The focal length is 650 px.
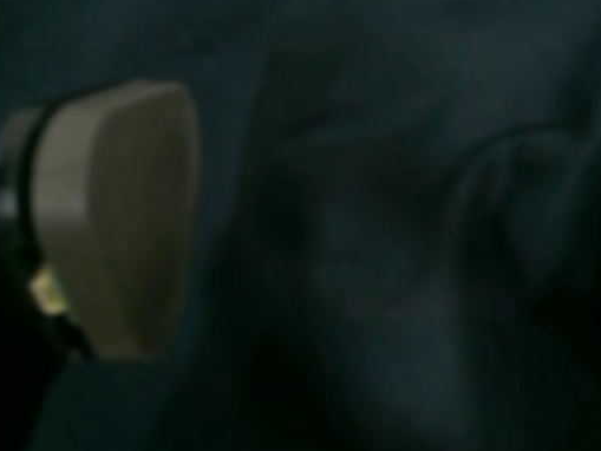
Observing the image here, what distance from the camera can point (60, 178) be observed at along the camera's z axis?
0.074m

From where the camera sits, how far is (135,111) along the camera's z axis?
0.082 m

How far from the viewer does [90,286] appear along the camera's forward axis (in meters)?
0.078

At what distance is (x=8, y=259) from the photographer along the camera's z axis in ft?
0.247

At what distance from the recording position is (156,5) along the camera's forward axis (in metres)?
0.134
